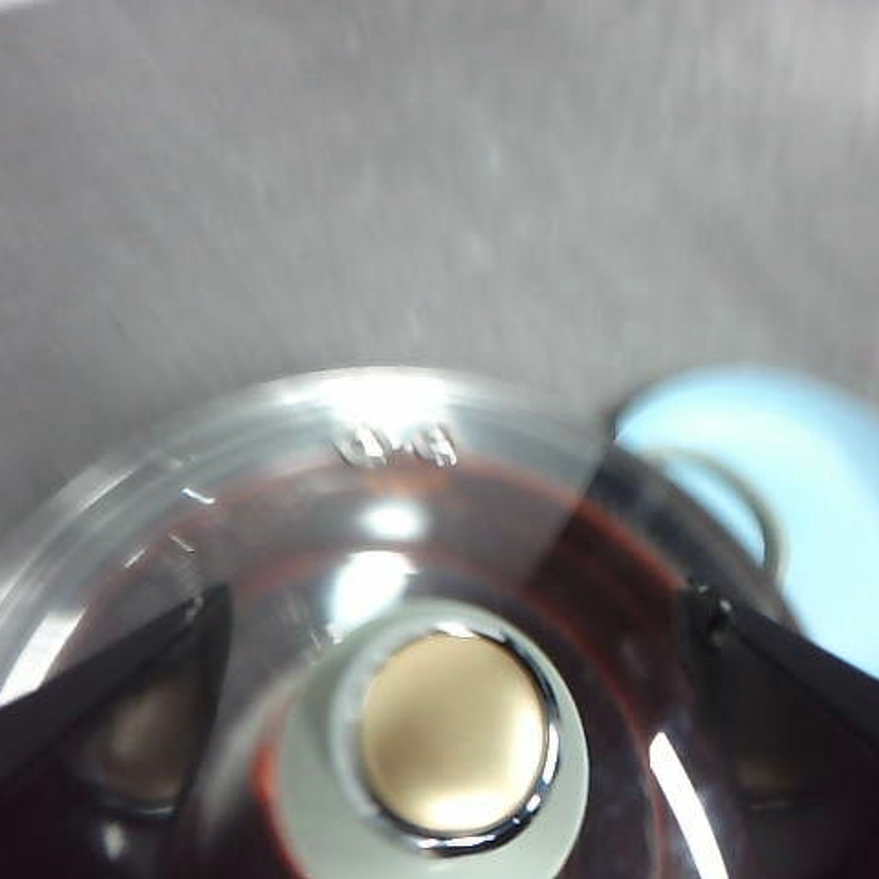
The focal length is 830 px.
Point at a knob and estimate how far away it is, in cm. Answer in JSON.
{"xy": [453, 735], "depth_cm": 15.9}
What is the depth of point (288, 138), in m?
0.509
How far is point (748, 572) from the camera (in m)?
0.252
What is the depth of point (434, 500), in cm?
27.2
